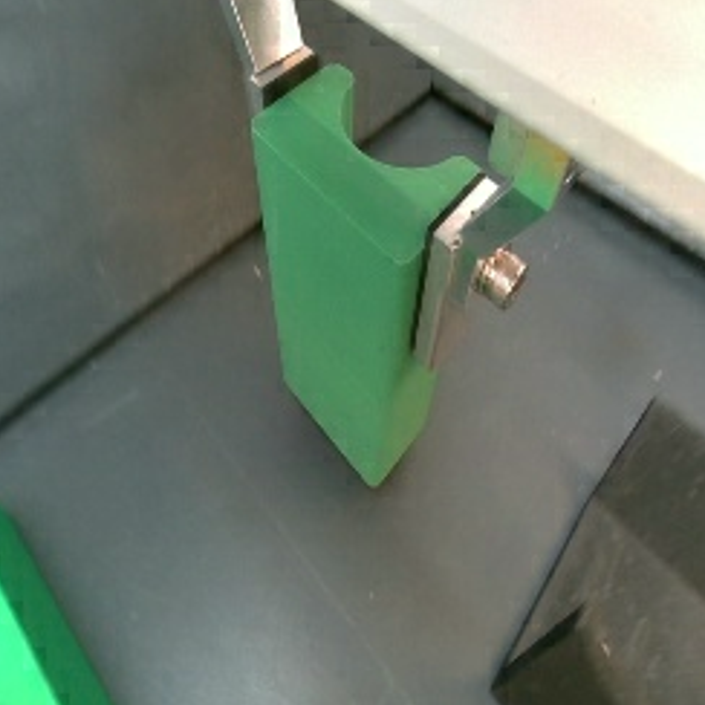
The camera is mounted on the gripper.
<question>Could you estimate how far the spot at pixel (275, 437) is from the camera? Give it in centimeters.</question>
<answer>About 21.4 centimeters.</answer>
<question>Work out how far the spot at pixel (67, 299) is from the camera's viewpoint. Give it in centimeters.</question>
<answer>About 21.8 centimeters.</answer>
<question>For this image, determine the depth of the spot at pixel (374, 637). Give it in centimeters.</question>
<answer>About 17.6 centimeters.</answer>
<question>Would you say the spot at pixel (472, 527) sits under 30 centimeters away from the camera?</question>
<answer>Yes.</answer>
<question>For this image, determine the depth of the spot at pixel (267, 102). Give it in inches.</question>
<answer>About 5.3 inches.</answer>
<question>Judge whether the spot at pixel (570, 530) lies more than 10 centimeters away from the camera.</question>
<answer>Yes.</answer>
